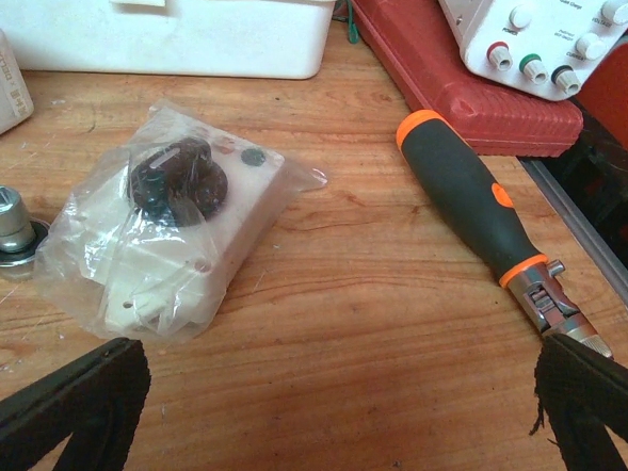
Which is closer, the red case at pixel (469, 87) or the orange-black screwdriver at pixel (469, 199), to the gripper fingertips? Tell me briefly. -> The orange-black screwdriver sits closer.
